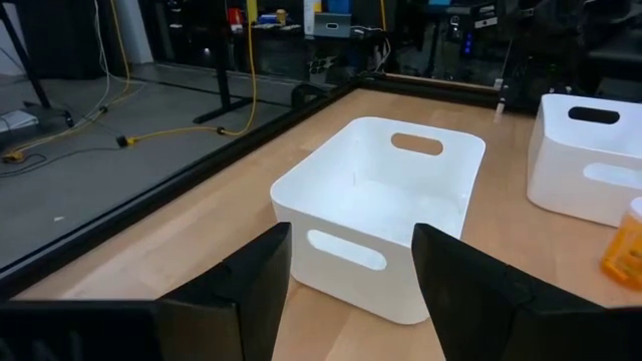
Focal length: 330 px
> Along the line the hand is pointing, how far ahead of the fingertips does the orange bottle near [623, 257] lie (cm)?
13.4
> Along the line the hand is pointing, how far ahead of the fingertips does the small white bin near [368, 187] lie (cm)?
27.3
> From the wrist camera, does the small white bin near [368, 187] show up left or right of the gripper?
right
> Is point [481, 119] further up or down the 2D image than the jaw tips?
up
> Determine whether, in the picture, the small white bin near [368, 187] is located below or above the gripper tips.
above
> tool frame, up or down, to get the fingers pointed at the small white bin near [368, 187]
down
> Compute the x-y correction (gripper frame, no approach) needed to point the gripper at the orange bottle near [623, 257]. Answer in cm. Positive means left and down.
[-23.8, 9.3]
